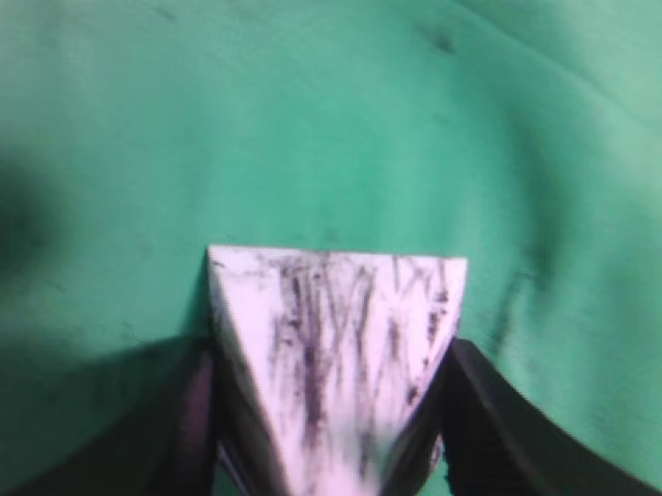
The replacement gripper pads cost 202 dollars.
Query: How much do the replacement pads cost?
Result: 202 dollars
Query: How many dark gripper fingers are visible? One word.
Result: Two
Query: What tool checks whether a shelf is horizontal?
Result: A spirit level
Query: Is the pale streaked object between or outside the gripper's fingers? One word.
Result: Between
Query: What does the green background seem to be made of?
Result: Fabric or cloth
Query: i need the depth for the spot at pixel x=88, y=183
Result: 113 millimeters
